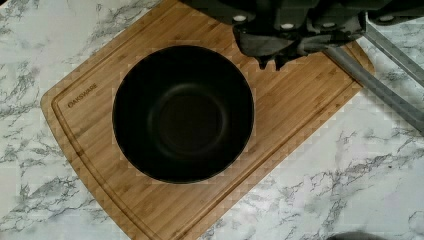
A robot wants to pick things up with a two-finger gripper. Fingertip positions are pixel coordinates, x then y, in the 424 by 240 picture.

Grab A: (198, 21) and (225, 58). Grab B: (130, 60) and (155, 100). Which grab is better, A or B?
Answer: B

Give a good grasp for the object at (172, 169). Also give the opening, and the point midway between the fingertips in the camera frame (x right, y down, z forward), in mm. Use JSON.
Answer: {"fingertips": [[119, 154], [170, 126]], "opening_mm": 71, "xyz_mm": [-90, 30, 389]}

